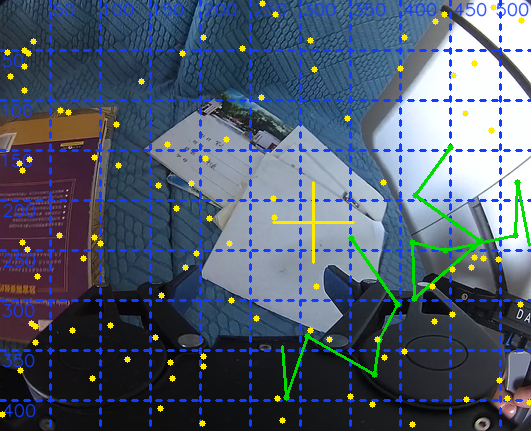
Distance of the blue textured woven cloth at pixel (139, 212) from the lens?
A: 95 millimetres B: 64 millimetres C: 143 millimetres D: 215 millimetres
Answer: D
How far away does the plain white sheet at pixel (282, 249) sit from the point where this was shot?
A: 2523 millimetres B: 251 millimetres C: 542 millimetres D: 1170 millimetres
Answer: B
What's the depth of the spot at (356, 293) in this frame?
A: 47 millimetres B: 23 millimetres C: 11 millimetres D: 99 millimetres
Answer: D
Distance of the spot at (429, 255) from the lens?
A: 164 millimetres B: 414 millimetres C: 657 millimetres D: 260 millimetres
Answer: B
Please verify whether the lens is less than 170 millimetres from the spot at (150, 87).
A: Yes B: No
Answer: B
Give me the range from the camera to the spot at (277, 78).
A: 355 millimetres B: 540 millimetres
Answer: A
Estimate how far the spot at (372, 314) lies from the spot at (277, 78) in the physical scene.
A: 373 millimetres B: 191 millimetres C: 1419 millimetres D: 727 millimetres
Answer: A
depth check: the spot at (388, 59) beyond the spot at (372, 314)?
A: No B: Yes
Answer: B
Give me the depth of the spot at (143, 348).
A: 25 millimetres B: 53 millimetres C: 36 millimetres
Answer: B
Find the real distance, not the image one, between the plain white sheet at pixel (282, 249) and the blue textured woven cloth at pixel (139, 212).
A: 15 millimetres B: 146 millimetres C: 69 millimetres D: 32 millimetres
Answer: B
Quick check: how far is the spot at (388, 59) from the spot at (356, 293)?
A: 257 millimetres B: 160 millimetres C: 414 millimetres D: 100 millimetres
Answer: C
